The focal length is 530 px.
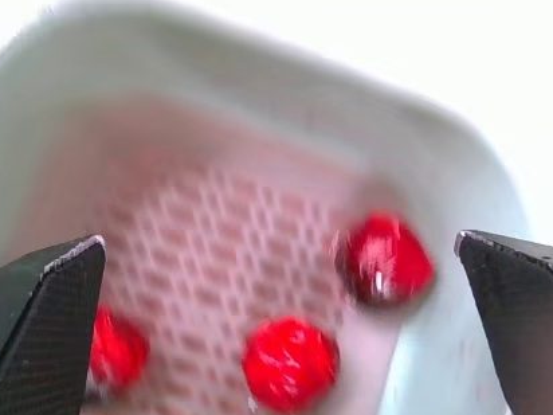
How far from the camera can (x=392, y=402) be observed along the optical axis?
178 millimetres

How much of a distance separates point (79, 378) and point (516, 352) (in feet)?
0.229

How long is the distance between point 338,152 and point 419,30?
0.230 ft

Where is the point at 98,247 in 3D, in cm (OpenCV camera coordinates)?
(-3.4, 0.8, 9.7)

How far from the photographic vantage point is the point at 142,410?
0.574ft

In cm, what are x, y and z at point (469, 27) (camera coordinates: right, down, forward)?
(8.4, -7.9, 23.6)

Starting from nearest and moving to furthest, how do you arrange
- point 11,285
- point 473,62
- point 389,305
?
point 11,285, point 389,305, point 473,62

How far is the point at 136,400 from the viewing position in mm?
175

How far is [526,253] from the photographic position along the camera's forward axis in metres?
0.085

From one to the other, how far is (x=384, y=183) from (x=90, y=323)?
142mm

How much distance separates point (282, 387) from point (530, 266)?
106 millimetres

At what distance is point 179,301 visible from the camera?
186mm

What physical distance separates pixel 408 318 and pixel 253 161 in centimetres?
8.0

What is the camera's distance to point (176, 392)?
0.585 ft

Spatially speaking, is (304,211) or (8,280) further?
(304,211)

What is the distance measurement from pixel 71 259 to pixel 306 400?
11.3 centimetres

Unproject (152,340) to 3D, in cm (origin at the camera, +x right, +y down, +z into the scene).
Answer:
(-4.4, 4.7, 18.3)

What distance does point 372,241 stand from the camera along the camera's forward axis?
0.185 m

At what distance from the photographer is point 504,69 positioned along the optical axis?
233 mm

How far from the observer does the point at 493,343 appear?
9.3 centimetres

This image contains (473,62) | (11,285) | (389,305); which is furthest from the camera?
(473,62)

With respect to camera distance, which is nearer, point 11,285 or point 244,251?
point 11,285

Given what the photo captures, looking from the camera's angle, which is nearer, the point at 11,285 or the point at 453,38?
the point at 11,285
